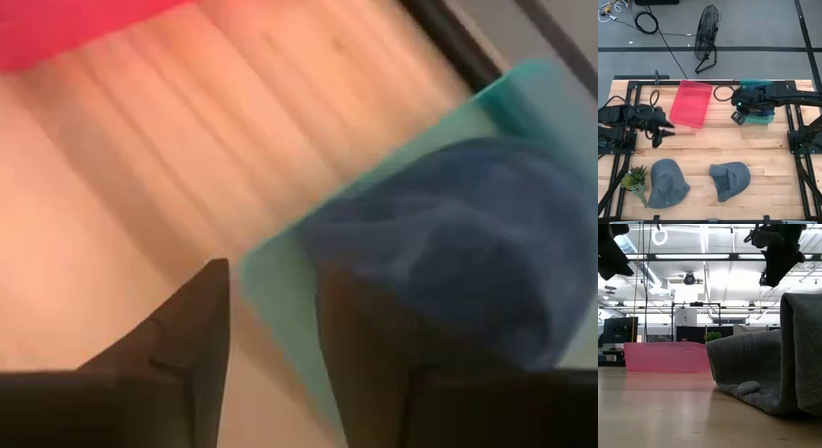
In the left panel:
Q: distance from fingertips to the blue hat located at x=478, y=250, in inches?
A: Approx. 7.6 inches
